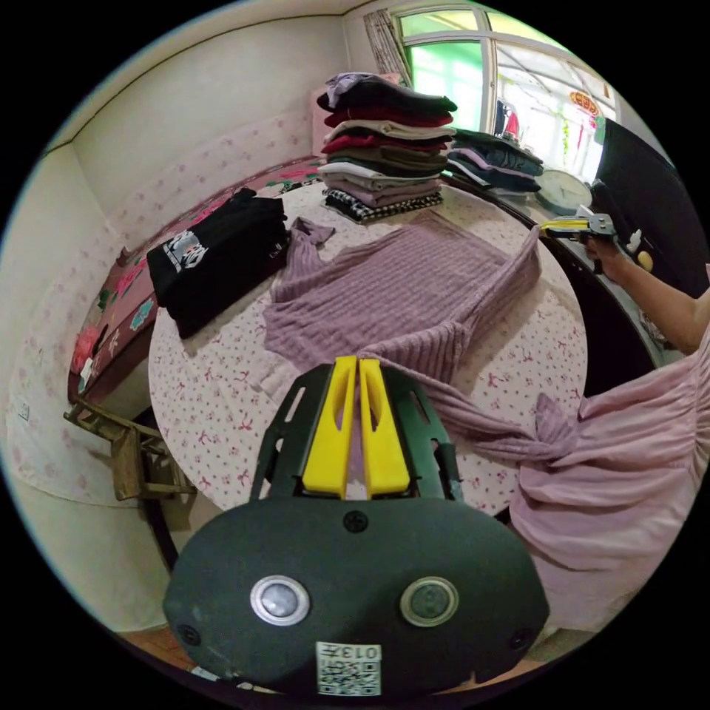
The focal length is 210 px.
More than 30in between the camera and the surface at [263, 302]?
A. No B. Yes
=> A.
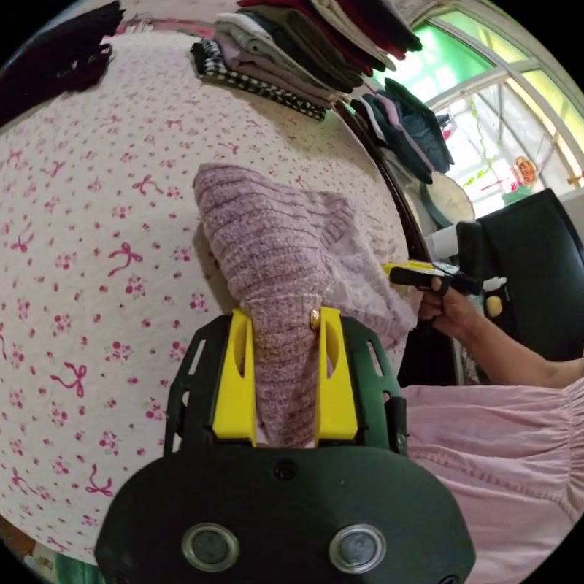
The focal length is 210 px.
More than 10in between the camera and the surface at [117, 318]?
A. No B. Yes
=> A.
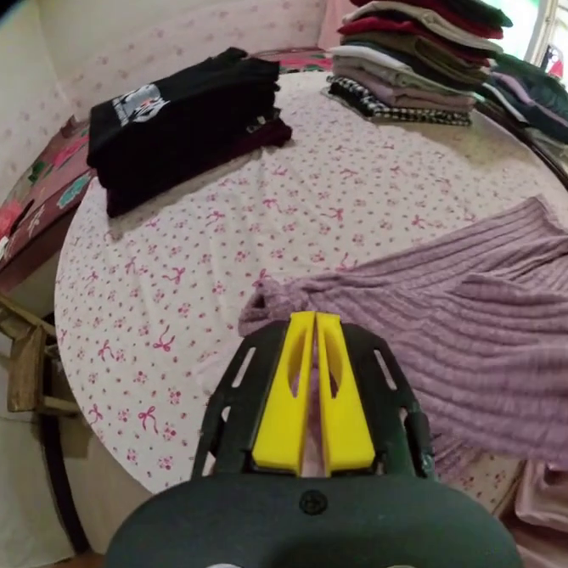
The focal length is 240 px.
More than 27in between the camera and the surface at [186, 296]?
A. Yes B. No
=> B.
